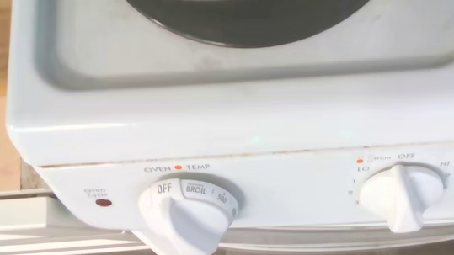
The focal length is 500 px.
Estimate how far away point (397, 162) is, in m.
0.294
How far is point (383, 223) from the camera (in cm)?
35.3
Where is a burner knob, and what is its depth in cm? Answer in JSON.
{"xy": [403, 195], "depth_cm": 28.6}
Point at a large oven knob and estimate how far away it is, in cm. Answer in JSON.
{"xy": [189, 209], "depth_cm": 29.7}
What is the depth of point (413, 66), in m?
0.271
